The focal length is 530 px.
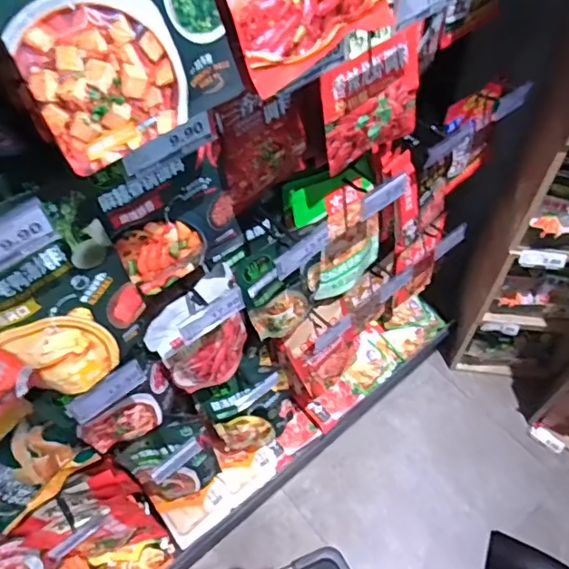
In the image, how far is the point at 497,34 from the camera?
3.704ft

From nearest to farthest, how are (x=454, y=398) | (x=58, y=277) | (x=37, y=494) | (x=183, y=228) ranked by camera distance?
1. (x=58, y=277)
2. (x=183, y=228)
3. (x=37, y=494)
4. (x=454, y=398)

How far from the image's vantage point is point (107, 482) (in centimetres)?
99.8

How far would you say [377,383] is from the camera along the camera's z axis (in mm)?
1447

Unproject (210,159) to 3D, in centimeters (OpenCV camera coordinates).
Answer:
(-8.7, -14.6, 61.4)

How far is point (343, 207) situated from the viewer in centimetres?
94.5

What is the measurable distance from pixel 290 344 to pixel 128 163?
71.9 centimetres

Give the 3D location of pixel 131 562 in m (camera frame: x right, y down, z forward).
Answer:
(-0.353, 0.639, 1.208)

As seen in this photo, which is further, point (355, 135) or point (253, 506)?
point (253, 506)

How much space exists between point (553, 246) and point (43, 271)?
0.97 metres

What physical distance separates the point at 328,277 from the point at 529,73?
588mm

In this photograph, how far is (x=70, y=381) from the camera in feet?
2.04

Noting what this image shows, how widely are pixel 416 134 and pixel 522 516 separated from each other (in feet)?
3.35

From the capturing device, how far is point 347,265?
1.05 m

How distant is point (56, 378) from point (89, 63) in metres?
0.38

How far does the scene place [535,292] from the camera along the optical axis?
1.32 meters

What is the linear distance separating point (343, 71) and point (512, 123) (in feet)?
2.16

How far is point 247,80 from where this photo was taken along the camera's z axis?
1.587 ft

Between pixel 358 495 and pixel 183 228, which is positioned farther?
pixel 358 495

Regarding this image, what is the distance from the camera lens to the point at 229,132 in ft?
2.24

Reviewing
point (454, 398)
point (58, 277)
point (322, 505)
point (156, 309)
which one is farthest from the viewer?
point (454, 398)

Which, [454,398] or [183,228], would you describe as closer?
[183,228]

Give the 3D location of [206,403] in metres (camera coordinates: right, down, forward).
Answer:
(-0.164, 0.249, 1.103)
